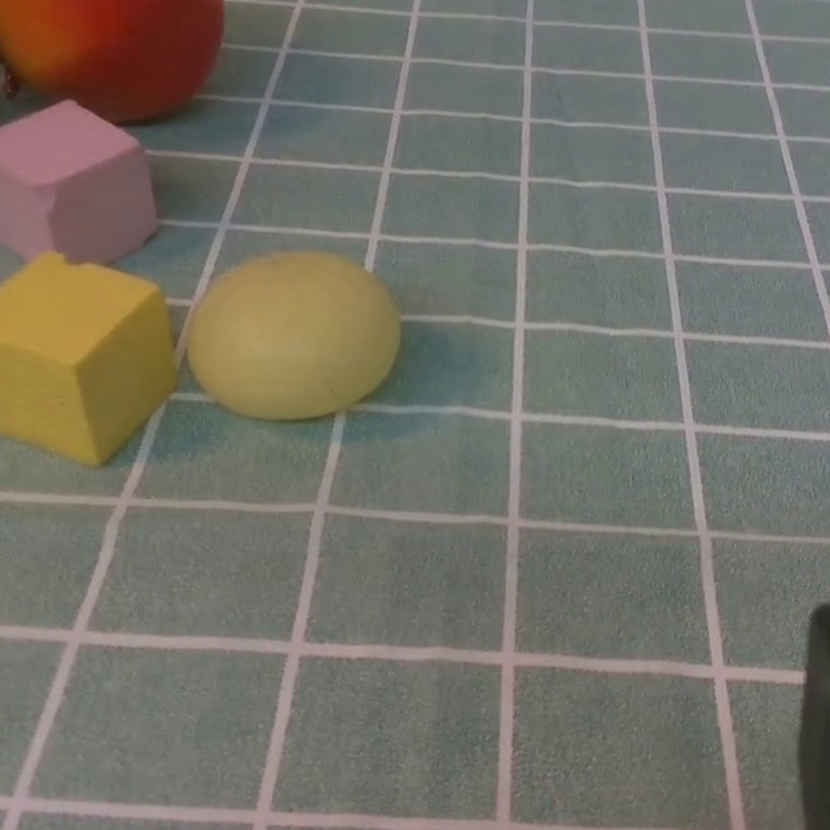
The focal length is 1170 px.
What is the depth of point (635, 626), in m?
0.28
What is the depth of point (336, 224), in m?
0.39
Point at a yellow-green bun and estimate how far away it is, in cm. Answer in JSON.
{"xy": [293, 329], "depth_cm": 29.9}
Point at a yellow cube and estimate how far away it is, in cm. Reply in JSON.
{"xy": [62, 338], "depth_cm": 28.5}
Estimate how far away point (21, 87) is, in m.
0.41
